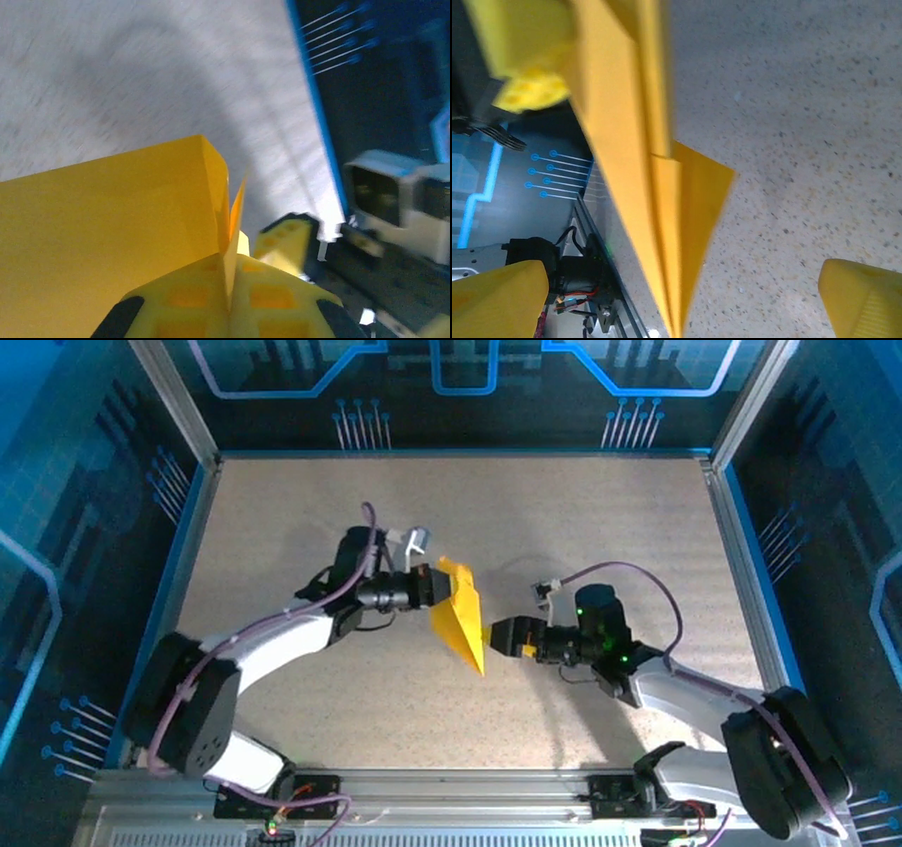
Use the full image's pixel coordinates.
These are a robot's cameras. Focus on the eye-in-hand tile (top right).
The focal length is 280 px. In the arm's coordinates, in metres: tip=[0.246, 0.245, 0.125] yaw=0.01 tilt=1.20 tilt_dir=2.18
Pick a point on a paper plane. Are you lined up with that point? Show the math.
Paper plane: pixel (656, 211)
Where the gripper would land, going straight down: (854, 279)
Gap right in the picture ≈ -0.017 m
Gap up in the picture ≈ 0.026 m
Picture right, in the arm's axes = (cos(yaw), sin(yaw)) = (cos(0.01), sin(0.01)) = (1.000, 0.010)
Picture up, in the arm's axes = (-sin(yaw), cos(yaw)) = (-0.010, 1.000)
Move = gap right × picture right + gap up × picture up = -0.017 × (1.000, 0.010) + 0.026 × (-0.010, 1.000) = (-0.017, 0.026) m
Goal = tip + move = (0.246, 0.245) + (-0.017, 0.026) = (0.229, 0.271) m
Distance to move = √((-0.017)² + 0.026²) = 0.031 m
Lined up (within 0.02 m)? 0.031 ≥ 0.02, so no
